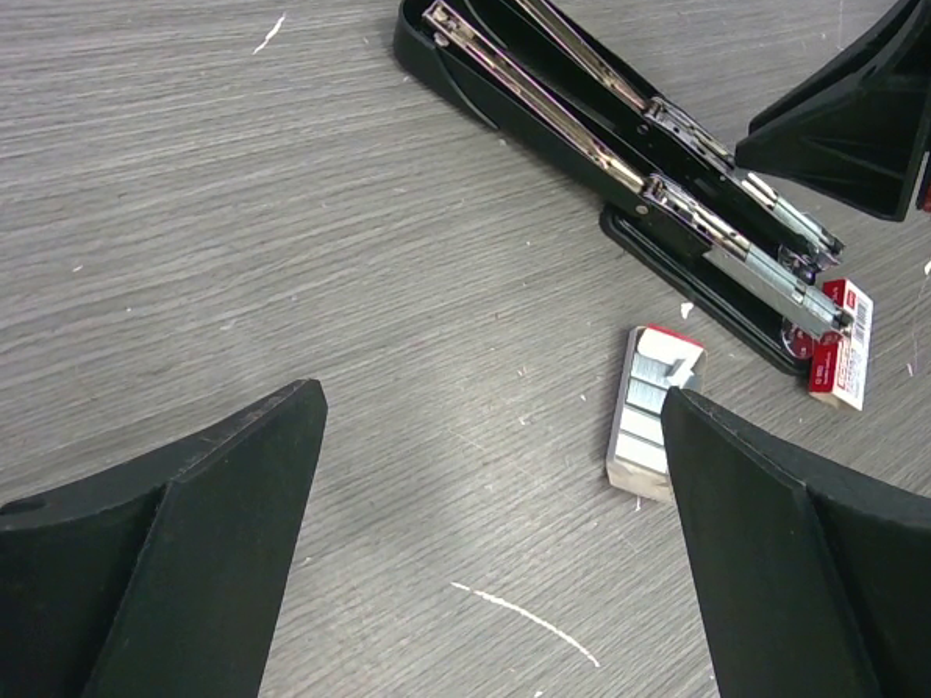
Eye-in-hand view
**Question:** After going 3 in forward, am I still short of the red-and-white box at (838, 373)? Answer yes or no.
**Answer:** Yes.

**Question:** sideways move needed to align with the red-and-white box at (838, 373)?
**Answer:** 18.7 cm right or so.

